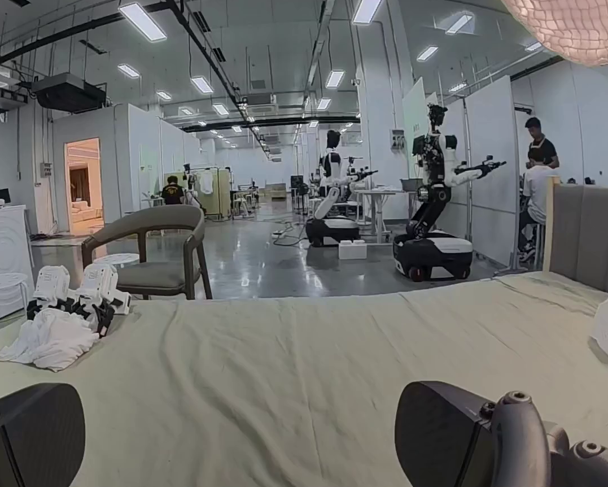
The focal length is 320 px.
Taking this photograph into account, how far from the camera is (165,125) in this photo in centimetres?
714.9

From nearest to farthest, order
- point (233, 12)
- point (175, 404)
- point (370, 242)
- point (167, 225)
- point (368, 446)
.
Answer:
1. point (368, 446)
2. point (175, 404)
3. point (167, 225)
4. point (370, 242)
5. point (233, 12)

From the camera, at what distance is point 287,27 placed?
243.98 inches

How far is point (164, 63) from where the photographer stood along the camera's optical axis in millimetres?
6471

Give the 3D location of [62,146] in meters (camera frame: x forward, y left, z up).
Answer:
(5.874, 5.649, 2.344)

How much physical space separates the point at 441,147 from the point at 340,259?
169.3cm

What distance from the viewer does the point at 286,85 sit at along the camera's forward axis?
7.98m

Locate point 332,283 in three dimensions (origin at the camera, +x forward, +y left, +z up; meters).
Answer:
(2.863, -0.257, -0.360)

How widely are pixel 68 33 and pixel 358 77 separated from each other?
5441 mm

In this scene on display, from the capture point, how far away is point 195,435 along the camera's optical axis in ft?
1.34

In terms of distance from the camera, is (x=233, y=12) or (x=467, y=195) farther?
(x=233, y=12)

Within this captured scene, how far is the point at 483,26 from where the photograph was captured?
5908 millimetres

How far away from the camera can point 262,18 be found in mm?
5951

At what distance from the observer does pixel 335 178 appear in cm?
416.6

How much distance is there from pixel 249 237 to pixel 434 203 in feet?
11.11

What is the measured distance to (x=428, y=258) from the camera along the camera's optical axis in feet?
8.58

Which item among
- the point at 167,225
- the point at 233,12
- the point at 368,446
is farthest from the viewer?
the point at 233,12

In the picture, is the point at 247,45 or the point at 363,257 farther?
the point at 247,45

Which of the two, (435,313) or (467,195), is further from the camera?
(467,195)

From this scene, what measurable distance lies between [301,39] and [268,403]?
7970 mm

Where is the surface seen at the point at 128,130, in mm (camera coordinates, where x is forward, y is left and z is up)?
(6051, 3817, 2536)

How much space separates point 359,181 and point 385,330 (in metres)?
3.84

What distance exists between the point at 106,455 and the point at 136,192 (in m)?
7.09
